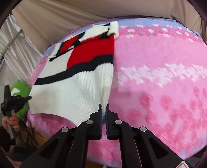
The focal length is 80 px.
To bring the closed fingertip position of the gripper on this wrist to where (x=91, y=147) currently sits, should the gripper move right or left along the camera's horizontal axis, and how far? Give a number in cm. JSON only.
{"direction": "left", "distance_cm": 3.7}

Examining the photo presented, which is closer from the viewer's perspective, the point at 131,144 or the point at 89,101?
the point at 131,144

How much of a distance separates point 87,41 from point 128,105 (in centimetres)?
34.1

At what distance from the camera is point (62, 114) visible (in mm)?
213

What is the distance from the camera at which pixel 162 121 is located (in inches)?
5.93

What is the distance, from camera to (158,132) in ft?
0.47

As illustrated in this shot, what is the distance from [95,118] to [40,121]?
354 millimetres

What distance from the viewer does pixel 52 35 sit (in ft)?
1.87

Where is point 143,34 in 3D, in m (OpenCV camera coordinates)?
(0.185, -0.250, 0.280)

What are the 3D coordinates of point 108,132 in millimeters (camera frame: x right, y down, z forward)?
(5, 45, 70)

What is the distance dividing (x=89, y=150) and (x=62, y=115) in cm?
13.3

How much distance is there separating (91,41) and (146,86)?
1.021ft

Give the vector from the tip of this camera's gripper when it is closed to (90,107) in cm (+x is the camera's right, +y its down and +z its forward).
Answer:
(-3.4, 1.2, 5.4)

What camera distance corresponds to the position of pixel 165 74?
187 mm

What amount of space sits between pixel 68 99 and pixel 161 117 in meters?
0.27

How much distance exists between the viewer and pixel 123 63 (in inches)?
9.98

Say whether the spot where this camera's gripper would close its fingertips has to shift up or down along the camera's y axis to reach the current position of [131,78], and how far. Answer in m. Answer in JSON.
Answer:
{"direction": "up", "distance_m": 0.063}

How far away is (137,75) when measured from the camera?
22.0 centimetres

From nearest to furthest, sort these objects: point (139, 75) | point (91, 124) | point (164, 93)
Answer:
point (91, 124) → point (164, 93) → point (139, 75)

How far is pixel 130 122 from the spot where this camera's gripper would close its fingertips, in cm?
9.8

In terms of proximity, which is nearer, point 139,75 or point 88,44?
point 139,75

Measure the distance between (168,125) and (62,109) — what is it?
1.014 ft

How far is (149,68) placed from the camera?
0.704 feet

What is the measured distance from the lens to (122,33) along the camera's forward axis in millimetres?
323

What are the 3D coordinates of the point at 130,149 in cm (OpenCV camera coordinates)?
(2.0, 4.7, 4.5)

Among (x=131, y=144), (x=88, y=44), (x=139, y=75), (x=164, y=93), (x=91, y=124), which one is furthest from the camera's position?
(x=88, y=44)

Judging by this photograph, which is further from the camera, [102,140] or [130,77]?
[130,77]
